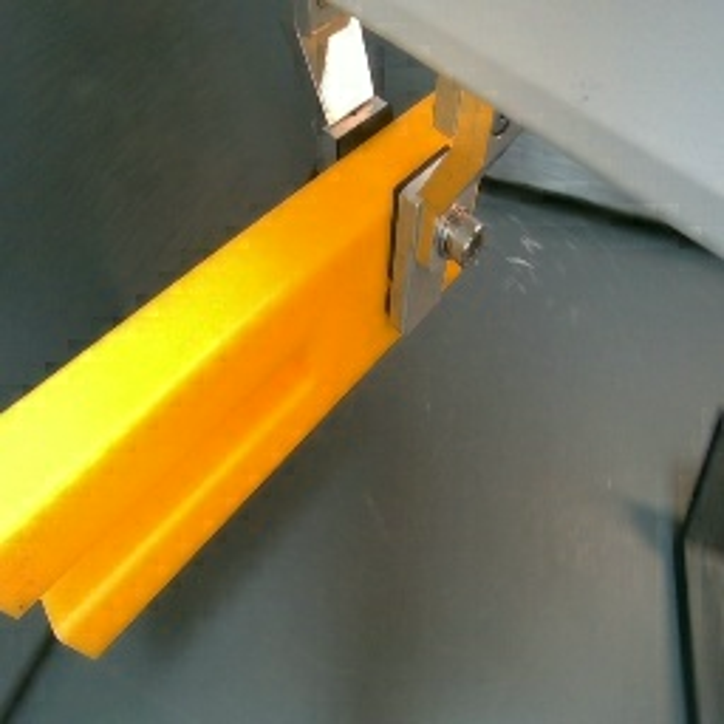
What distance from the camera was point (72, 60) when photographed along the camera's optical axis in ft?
0.59

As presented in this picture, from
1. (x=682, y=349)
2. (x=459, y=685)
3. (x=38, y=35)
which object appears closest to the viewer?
(x=459, y=685)

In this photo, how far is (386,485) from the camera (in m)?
0.18

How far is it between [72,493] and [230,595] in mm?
89

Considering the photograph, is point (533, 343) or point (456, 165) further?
point (533, 343)

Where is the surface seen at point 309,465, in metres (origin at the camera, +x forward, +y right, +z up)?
(0.189, -0.019, -0.032)

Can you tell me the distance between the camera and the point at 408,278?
0.14 metres

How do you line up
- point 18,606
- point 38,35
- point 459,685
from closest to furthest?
point 18,606 → point 459,685 → point 38,35

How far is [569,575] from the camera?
16.7cm

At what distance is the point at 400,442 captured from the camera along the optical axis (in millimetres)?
195

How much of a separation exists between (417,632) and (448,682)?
1.6 cm

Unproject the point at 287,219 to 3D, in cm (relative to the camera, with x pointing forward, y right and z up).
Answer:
(12.0, -1.8, 3.0)

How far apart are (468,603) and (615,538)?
0.211 ft

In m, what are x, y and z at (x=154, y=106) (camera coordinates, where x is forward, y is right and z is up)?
(0.203, -0.092, 0.090)

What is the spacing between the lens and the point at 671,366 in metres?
0.21

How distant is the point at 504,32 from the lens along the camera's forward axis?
0.07 m

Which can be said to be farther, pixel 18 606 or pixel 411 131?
pixel 411 131

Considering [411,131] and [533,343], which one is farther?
[533,343]

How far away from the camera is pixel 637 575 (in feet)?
0.55

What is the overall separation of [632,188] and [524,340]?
0.556 feet

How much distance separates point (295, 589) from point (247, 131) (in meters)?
0.18

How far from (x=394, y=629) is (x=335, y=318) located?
0.09 meters

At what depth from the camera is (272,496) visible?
0.18m
